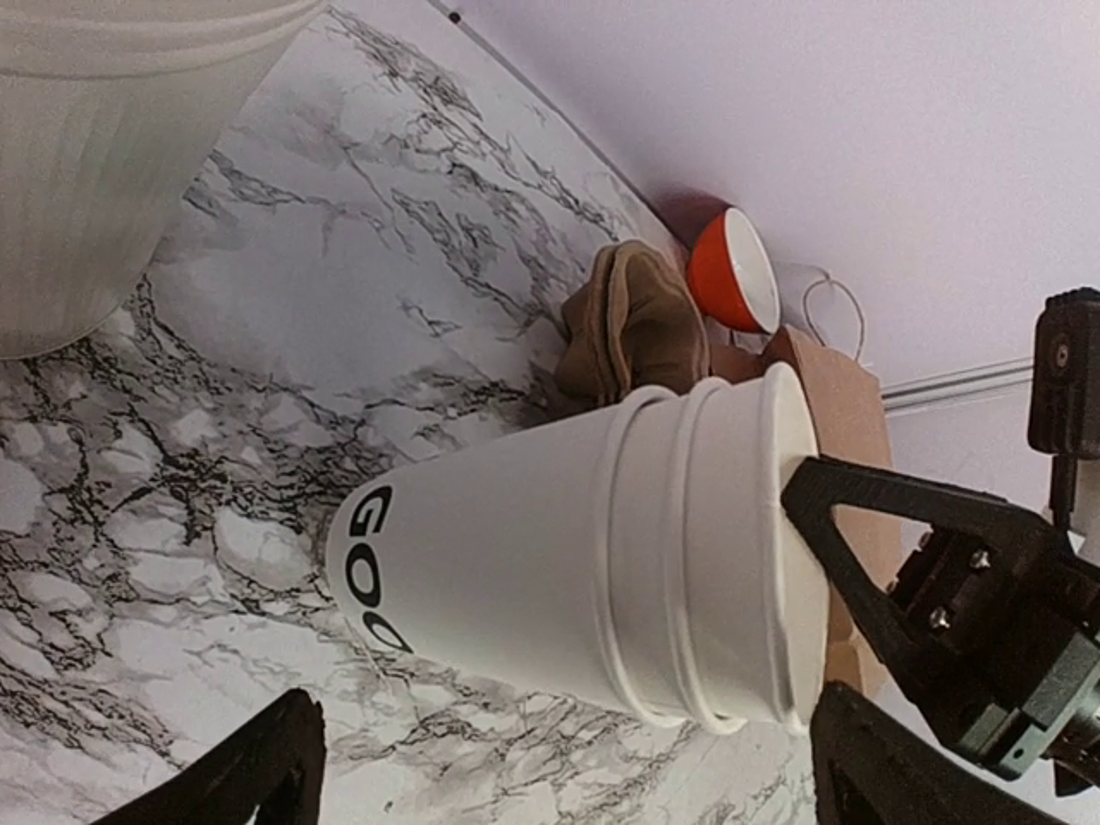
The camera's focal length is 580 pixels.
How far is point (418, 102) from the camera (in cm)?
27.6
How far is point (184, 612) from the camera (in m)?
0.154
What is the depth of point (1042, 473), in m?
0.614
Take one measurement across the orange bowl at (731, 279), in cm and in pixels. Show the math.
True size ≈ 9.9 cm
Edge pixels: (709, 223), (752, 332)
Size in pixels = √((752 - 709)² + (332 - 223)²) = 117 px
